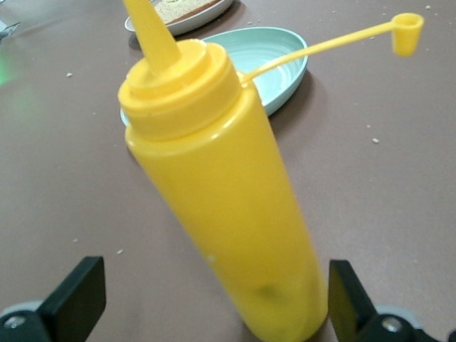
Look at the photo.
Which horizontal and vertical shift centers the end effector on the yellow squeeze bottle at pixel (200,136)? Use a full sentence.
Answer:
The planar move that aligns the end effector with the yellow squeeze bottle at pixel (200,136) is 0.003 metres left and 0.063 metres up.
Given the wrist camera frame, should the end effector be moved up or down to point directly at the mint-green plate at pixel (250,47)? Use a full sentence.
Answer:
In the camera picture, the vertical way to aim at the mint-green plate at pixel (250,47) is up.
Should the end effector go left or right so it's aligned with the mint-green plate at pixel (250,47)? Use a full sentence.
Answer:
Relative to the gripper, the mint-green plate at pixel (250,47) is on the right.
Compute the distance along the gripper's forward axis from the finger tips to the mint-green plate at pixel (250,47). Use a full sentence.
Answer:
The along-axis distance from the fingertips to the mint-green plate at pixel (250,47) works out to 0.301 metres.
